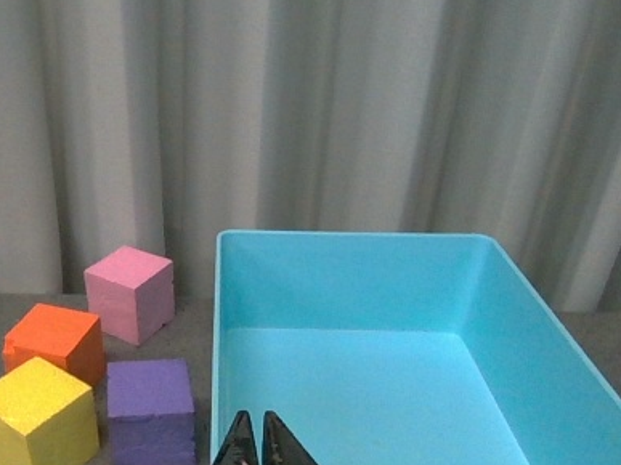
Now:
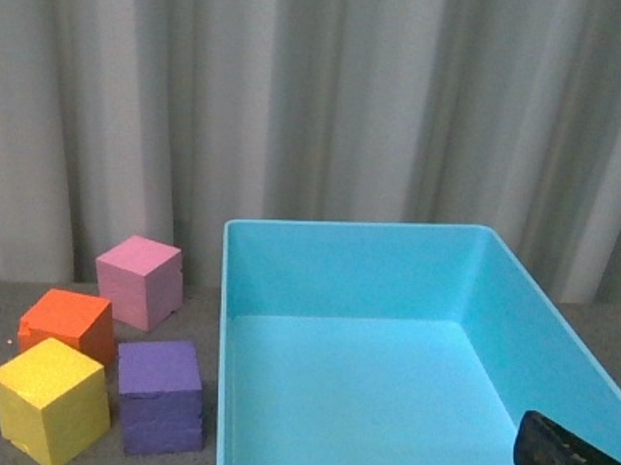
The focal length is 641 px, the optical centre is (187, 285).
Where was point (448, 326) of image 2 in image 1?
[448, 337]
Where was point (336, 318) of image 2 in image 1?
[332, 330]
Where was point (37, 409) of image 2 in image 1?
[22, 435]
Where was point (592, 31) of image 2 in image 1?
[595, 33]
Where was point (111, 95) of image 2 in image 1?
[99, 101]
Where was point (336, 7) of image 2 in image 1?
[331, 9]
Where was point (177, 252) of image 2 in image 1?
[168, 263]
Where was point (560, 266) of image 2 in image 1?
[563, 275]
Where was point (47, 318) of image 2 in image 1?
[33, 335]
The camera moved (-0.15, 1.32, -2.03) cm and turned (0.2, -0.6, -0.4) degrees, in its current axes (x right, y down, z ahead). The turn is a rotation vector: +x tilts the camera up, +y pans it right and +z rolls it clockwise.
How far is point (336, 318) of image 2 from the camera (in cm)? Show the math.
In image 1: (332, 330)
Lens distortion: small
Without the rotation = (332, 330) rotated by (-0.2, 0.6, 0.4) degrees = (339, 333)
Disparity in y = 333 − 318 = 15 px
Pixels from centre = 333 − 285 = 48 px
Depth = (focal length × move down − pixels from centre × move ahead) / disparity = (641 × 1.32 − 48 × (-2.03)) / 15 = (846.12 − (-97.44)) / 15 = 943.56 / 15 = 62.9 cm
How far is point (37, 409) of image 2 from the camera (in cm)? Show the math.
In image 1: (22, 435)
Lens distortion: small
Without the rotation = (22, 435) rotated by (-0.2, 0.6, 0.4) degrees = (28, 436)
Disparity in y = 436 − 409 = 27 px
Pixels from centre = 436 − 285 = 151 px
Depth = (focal length × move down − pixels from centre × move ahead) / disparity = (641 × 1.32 − 151 × (-2.03)) / 27 = (846.12 − (-306.53)) / 27 = 1152.65 / 27 = 42.7 cm
